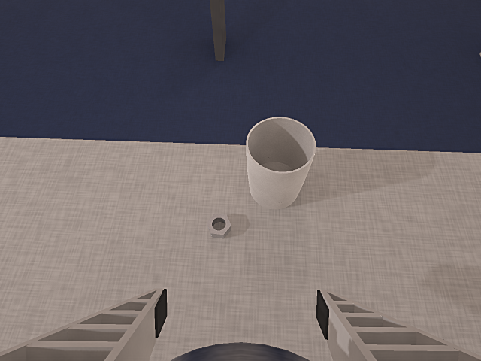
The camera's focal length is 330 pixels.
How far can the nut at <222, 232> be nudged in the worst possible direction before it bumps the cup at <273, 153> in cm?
2.6
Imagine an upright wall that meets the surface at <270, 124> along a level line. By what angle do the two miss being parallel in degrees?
1
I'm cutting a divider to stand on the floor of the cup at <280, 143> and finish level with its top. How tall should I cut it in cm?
5.2
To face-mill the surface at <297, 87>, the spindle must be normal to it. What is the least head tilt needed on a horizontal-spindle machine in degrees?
90
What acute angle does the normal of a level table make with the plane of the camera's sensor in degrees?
60
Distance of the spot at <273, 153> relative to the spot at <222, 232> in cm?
7.5
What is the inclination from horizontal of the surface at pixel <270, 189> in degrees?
87
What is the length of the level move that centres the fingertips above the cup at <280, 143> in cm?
10.7
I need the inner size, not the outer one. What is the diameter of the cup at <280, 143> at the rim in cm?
4.4
